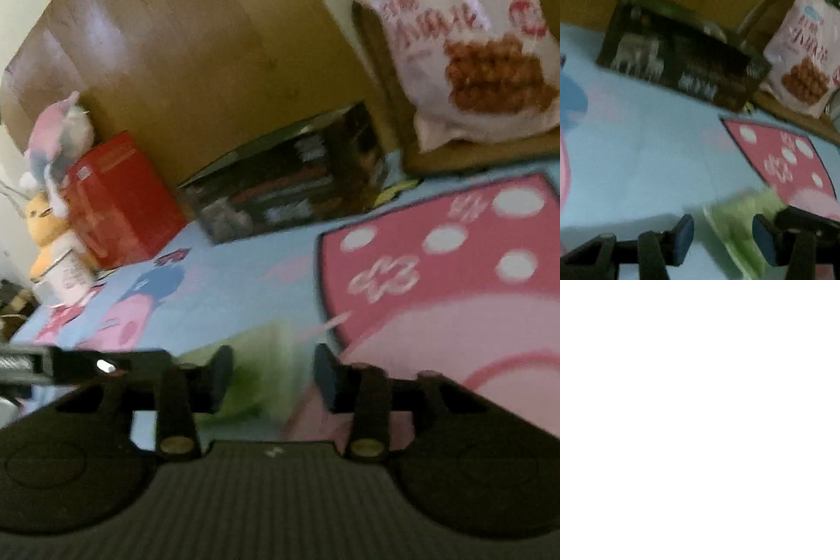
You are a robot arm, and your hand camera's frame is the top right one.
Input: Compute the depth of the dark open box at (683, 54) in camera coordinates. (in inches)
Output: 10.1 in.
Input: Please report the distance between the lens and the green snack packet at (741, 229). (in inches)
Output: 6.3 in or so.
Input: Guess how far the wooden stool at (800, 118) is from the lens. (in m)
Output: Roughly 0.433 m from the viewpoint.
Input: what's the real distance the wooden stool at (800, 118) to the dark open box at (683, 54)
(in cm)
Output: Close to 28.3 cm.
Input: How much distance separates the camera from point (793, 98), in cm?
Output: It's about 43.9 cm away.
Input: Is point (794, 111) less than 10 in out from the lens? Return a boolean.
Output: False
